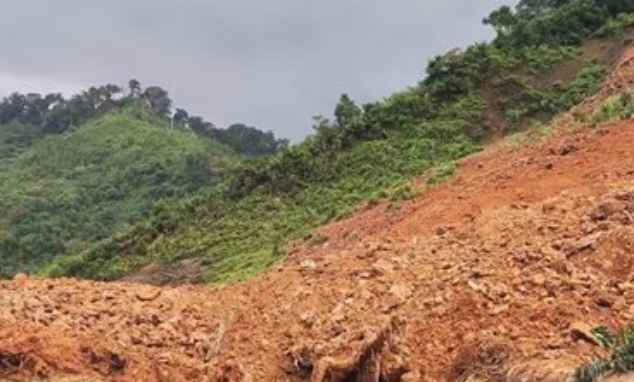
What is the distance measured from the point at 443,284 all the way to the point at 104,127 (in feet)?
195

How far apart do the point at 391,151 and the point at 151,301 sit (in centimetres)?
1865

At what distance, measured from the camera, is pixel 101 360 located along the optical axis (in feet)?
38.8

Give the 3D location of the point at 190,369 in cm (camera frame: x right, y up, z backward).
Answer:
(-158, -224, -1168)

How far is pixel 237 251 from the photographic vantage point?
90.1 feet

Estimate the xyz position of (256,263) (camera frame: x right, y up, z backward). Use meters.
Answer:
(-1.54, -1.87, -23.70)

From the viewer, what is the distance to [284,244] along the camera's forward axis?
24772mm

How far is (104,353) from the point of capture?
11.9 meters

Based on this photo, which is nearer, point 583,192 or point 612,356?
point 612,356

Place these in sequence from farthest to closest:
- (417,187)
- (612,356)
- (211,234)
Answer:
(211,234) > (417,187) > (612,356)

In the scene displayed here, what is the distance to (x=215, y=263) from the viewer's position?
1053 inches

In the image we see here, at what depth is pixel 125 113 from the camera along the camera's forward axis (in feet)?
233

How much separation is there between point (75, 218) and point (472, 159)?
33.3 m

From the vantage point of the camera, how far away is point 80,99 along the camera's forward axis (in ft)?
258

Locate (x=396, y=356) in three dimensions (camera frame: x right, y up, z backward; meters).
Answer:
(0.87, -1.80, -9.85)

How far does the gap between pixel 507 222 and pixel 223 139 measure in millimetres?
64991

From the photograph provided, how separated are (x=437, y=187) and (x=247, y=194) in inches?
495

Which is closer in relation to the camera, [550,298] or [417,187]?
[550,298]

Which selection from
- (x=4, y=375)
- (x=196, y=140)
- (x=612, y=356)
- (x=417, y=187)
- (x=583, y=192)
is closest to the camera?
(x=612, y=356)

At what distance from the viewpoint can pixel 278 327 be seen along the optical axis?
38.7ft

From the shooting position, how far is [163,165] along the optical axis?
57.0 m

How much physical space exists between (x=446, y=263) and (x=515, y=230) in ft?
3.85
